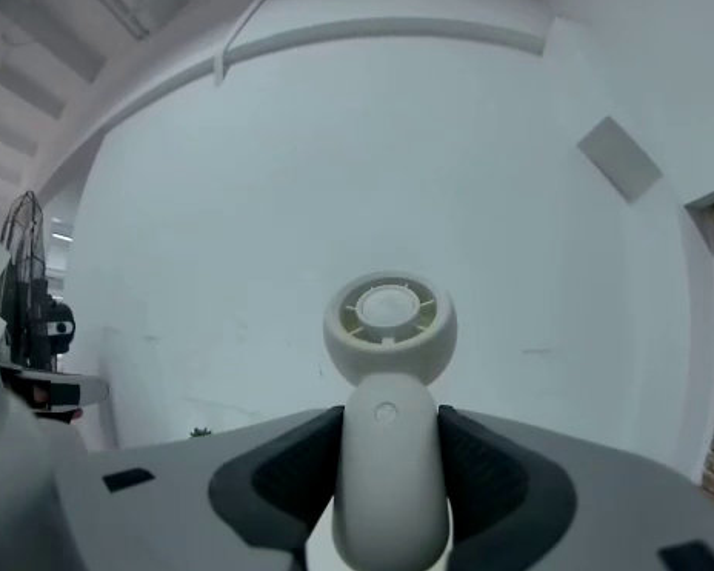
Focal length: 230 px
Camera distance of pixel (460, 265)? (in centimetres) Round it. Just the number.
45
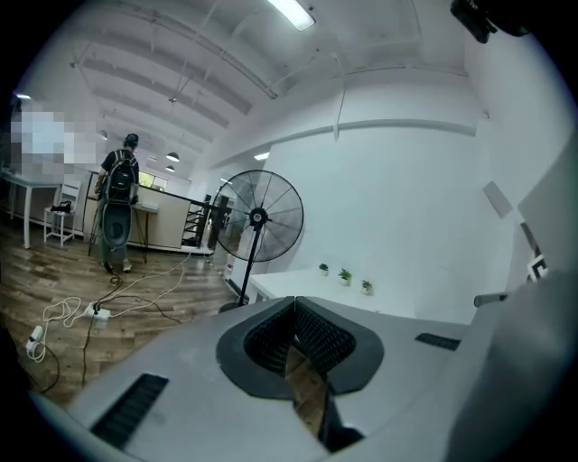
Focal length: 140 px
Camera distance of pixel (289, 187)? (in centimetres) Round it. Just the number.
105
